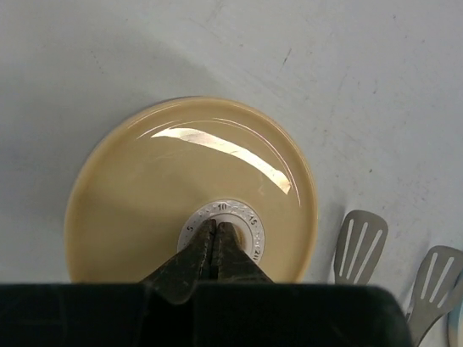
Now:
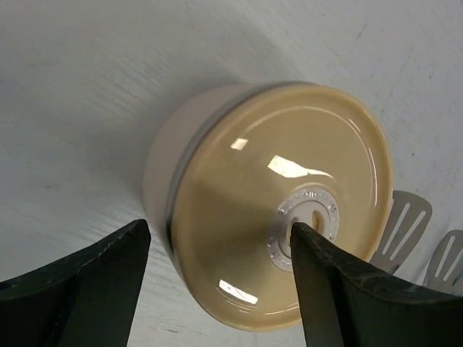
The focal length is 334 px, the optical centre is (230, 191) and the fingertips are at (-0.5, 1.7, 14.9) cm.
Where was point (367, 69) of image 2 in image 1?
[300, 92]
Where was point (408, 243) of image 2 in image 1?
[369, 264]
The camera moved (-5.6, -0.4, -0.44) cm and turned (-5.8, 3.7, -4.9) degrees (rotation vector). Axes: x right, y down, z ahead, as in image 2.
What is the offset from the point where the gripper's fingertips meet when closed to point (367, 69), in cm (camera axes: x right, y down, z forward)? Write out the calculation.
Match in image 1: (300, 92)
Lens distortion: small
Without the rotation = (300, 92) rotated by (5.8, -3.7, 4.9) degrees = (290, 61)
Shift in x = 290 − 367 = -77 px
Pixels from centre = 290 − 230 = 60 px
Depth = (focal length × move right − pixels from centre × move ahead) / shift = (334 × (-5.6) − 60 × (-0.44)) / (-77) = (-1870.4 − (-26.4)) / (-77) = -1844 / (-77) = 23.9 cm
Right of the camera = (x − centre x) × depth / focal length = (367 − 230) × 23.9 / 334 = 9.8 cm
Down from the camera = (y − centre y) × depth / focal length = (69 − 191) × 23.9 / 334 = -8.7 cm
Offset = (right, down, depth) − fingertips = (9.8, -8.7, 23.9) − (-0.5, 1.7, 14.9) = (10.3, -10.4, 9.0) cm
Between the fingers? no
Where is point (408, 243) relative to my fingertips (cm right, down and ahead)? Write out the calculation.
Match in image 1: (369, 264)
Lens distortion: small
Without the rotation = (369, 264) rotated by (5.8, -3.7, 4.9) degrees = (337, 238)
Shift in x = 337 − 408 = -71 px
Pixels from centre = 337 − 230 = 107 px
Depth = (focal length × move right − pixels from centre × move ahead) / shift = (334 × (-5.6) − 107 × (-0.44)) / (-71) = (-1870.4 − (-47.08)) / (-71) = -1823.32 / (-71) = 25.7 cm
Right of the camera ≈ 13.9 cm
Down from the camera ≈ 4.0 cm
Offset = (right, down, depth) − fingertips = (13.9, 4.0, 25.7) − (-0.5, 1.7, 14.9) = (14.4, 2.3, 10.8) cm
Between the fingers? no
